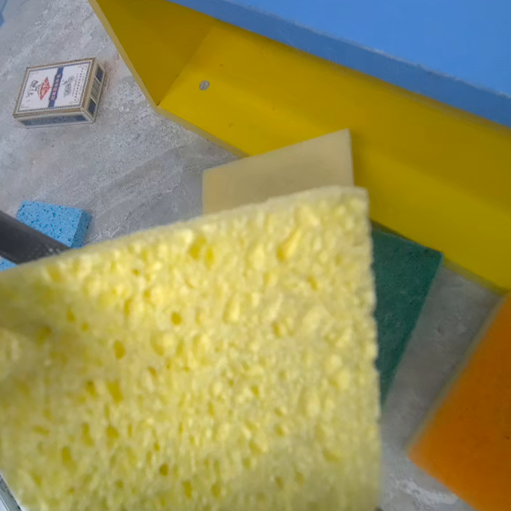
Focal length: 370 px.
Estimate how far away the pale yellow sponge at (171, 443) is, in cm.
6.9
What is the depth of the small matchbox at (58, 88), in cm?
40.1
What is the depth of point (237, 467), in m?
0.069
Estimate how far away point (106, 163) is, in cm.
36.0
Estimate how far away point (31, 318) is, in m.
0.061
